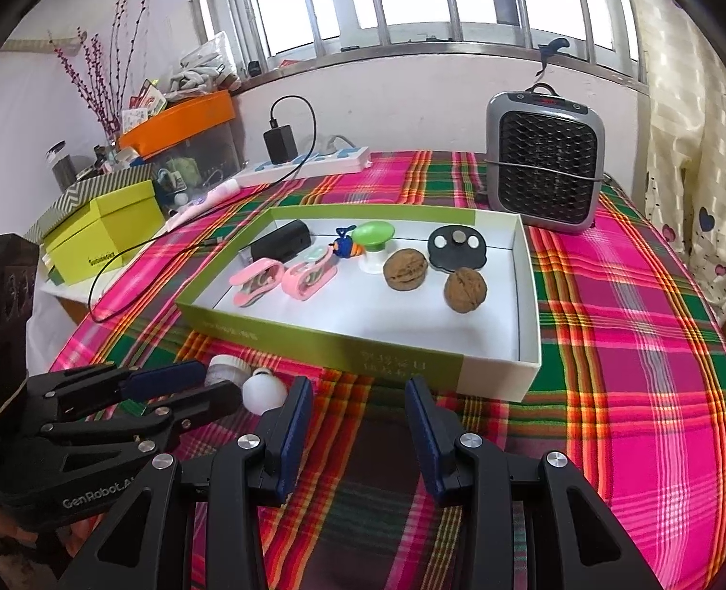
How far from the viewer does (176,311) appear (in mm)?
242

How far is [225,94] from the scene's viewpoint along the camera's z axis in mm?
483

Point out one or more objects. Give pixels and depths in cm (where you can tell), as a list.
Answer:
- box [309,334]: 14.9 cm
- jar [226,367]: 15.2 cm
- yellow-green carton [102,227]

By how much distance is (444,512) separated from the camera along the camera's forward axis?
0.101 meters

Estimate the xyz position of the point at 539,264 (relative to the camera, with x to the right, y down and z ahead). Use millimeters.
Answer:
(146, -27, 213)

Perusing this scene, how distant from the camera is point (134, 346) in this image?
0.215m

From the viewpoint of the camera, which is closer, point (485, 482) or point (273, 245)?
point (485, 482)

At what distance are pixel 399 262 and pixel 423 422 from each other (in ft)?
0.406

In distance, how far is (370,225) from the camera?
8.82 inches

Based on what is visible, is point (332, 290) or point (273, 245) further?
point (273, 245)

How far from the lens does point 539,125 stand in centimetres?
18.7

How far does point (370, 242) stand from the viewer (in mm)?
212

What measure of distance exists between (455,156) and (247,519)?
524mm

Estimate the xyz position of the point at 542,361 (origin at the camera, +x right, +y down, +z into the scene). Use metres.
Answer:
(0.106, 0.038, 0.147)

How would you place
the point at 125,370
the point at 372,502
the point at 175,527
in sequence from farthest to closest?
the point at 125,370, the point at 372,502, the point at 175,527

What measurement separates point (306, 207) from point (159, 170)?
1.625ft

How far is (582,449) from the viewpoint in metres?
0.104

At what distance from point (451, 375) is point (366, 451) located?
55 mm
